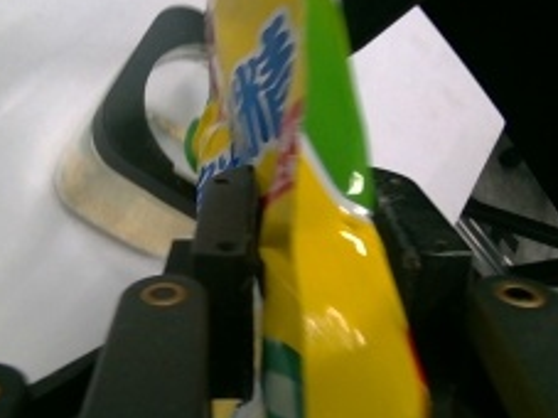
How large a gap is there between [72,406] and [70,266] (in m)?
0.178

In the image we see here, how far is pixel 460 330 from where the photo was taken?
0.270ft

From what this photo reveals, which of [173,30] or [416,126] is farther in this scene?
[416,126]

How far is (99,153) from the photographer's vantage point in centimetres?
18.3

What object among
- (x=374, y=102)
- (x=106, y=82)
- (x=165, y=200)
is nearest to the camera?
(x=165, y=200)

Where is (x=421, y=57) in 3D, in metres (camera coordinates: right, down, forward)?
(0.111, -0.119, 0.422)

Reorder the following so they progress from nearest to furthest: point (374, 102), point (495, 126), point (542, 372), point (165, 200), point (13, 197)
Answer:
point (542, 372), point (165, 200), point (13, 197), point (374, 102), point (495, 126)

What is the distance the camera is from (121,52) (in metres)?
0.276

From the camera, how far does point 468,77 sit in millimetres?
451

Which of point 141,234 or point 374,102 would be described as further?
point 374,102

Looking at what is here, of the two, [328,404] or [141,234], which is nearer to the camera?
[328,404]

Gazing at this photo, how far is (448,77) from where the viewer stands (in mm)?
435

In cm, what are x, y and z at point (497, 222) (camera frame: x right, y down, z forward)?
(57.3, 3.5, 142.7)

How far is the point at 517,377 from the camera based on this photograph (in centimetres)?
6.3

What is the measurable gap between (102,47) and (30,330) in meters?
0.145

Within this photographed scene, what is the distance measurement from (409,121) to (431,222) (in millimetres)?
319

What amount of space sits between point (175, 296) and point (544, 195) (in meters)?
1.724

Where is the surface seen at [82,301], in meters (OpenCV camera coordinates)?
(-0.088, 0.041, 0.235)

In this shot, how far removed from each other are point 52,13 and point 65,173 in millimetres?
87

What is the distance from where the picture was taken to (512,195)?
1540mm

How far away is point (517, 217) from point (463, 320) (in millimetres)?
1454

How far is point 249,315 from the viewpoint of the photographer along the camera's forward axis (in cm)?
8.2

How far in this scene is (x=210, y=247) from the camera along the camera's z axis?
8.0cm
